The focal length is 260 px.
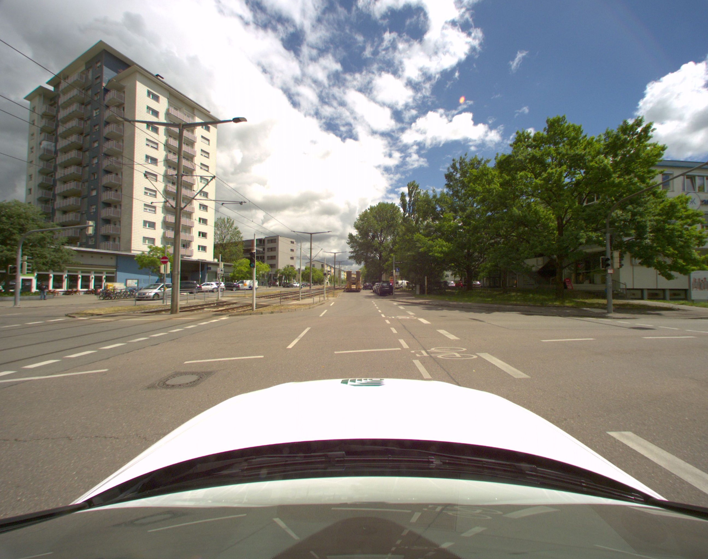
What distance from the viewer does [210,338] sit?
24.7ft

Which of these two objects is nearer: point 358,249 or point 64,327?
point 64,327

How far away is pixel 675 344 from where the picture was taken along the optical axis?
613 cm

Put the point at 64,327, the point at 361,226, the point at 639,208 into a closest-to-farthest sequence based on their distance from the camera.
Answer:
1. the point at 64,327
2. the point at 639,208
3. the point at 361,226

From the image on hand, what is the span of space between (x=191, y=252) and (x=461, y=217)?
49115 mm

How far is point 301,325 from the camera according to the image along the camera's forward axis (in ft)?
31.7

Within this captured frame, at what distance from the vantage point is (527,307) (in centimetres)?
1541

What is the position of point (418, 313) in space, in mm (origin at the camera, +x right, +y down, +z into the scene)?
(2951, 1750, 13133)

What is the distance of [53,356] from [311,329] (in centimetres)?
591

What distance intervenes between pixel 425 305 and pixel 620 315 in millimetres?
9380

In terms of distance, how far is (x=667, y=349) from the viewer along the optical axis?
5620mm

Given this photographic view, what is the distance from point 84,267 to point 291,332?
43.8 m

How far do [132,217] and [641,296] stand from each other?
6417cm

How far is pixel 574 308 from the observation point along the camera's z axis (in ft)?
49.3

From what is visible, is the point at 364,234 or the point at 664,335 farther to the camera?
the point at 364,234

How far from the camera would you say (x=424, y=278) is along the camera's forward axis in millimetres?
29550

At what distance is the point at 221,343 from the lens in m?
6.98

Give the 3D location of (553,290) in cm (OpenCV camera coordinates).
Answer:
(1685, 104, 2296)

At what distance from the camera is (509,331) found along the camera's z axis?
8.16 meters

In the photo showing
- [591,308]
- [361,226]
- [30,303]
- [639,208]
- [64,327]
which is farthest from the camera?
[361,226]

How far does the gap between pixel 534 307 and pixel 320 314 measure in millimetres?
12228

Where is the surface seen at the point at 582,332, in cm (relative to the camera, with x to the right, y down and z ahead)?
(665, 160, 787)

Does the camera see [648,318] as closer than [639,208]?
Yes
